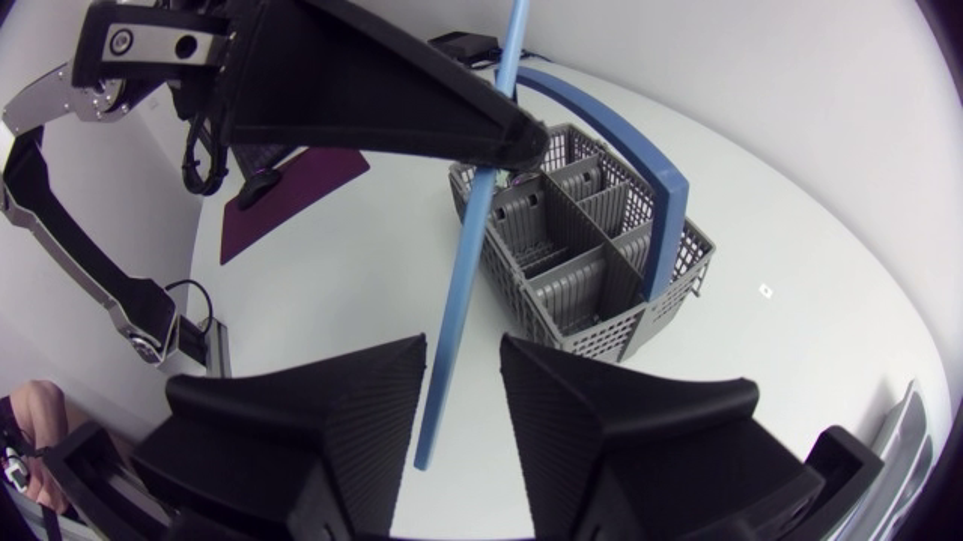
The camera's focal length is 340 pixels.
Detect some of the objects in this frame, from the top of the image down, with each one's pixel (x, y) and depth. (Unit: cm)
1. maroon mat: [313, 175]; 63.4 cm
2. black computer mouse: [258, 185]; 62.4 cm
3. gray plastic cutlery basket: [566, 245]; 32.7 cm

